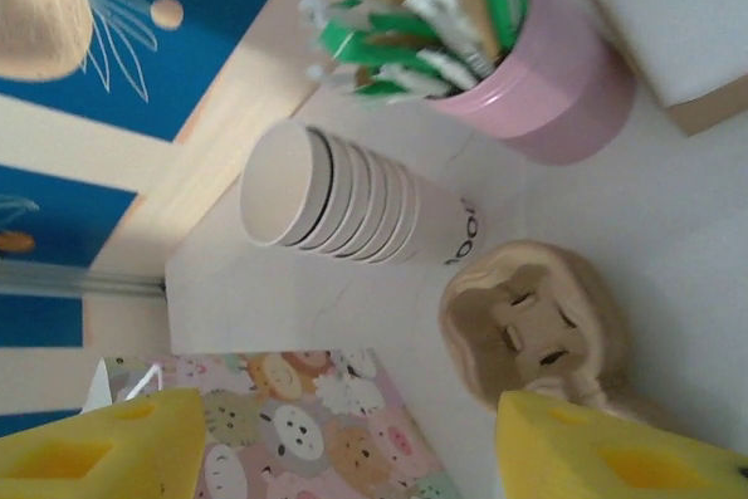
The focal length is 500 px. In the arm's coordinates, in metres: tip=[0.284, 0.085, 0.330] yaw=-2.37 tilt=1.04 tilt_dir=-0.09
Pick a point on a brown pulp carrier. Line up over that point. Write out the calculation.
Brown pulp carrier: pixel (534, 324)
Spot straight below the gripper: (731, 378)
Gap right in the picture: about -0.101 m
Gap up in the picture: about 0.035 m
Picture right, in the arm's axes = (cos(yaw), sin(yaw)) = (cos(-2.37), sin(-2.37)) = (-0.717, -0.697)
Picture up, in the arm's axes = (-sin(yaw), cos(yaw)) = (0.697, -0.717)
Move = gap right * picture right + gap up * picture up = -0.101 * (-0.717, -0.697) + 0.035 * (0.697, -0.717) = (0.097, 0.045) m
New position = tip + move = (0.284, 0.085) + (0.097, 0.045) = (0.381, 0.130) m
Length of the move = sqrt(0.097^2 + 0.045^2) = 0.107 m
Already lined up (within 0.02 m)? 0.107 >= 0.02, so no
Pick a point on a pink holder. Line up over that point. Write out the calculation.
Pink holder: pixel (534, 86)
Spot straight below the gripper: (731, 378)
Gap right in the picture: about -0.049 m
Gap up in the picture: about 0.172 m
Picture right, in the arm's axes = (cos(yaw), sin(yaw)) = (cos(-2.37), sin(-2.37)) = (-0.717, -0.697)
Picture up, in the arm's axes = (-sin(yaw), cos(yaw)) = (0.697, -0.717)
Move = gap right * picture right + gap up * picture up = -0.049 * (-0.717, -0.697) + 0.172 * (0.697, -0.717) = (0.155, -0.089) m
New position = tip + move = (0.284, 0.085) + (0.155, -0.089) = (0.439, -0.004) m
Length of the move = sqrt(0.155^2 + (-0.089)^2) = 0.179 m
Already lined up (within 0.02 m)? 0.179 >= 0.02, so no
